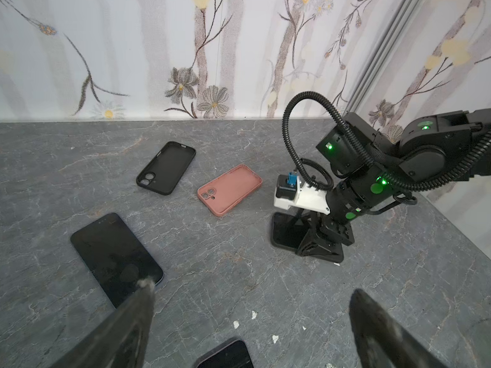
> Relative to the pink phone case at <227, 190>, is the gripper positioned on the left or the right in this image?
Right.
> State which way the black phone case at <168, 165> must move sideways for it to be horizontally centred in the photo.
Right.
